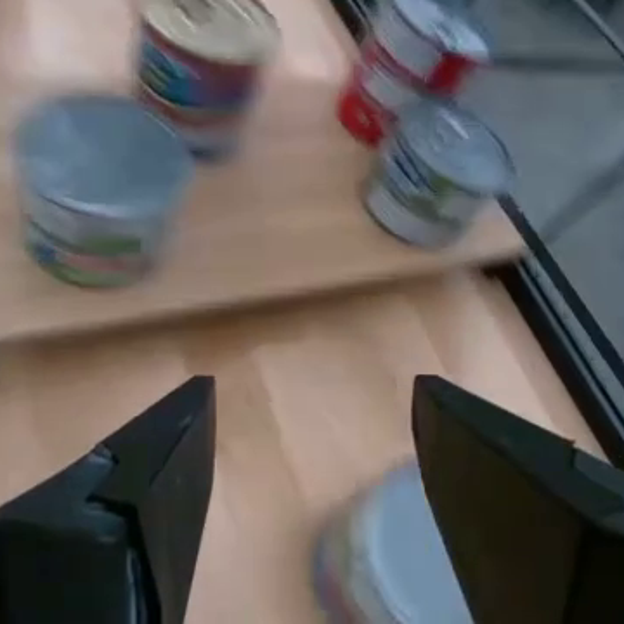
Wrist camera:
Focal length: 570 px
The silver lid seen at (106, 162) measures 3.3in across.
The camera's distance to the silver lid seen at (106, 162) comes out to 11.1in.
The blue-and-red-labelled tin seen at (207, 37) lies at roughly 12.9in from the camera.
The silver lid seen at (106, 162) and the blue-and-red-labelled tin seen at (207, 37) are 4.2in apart.
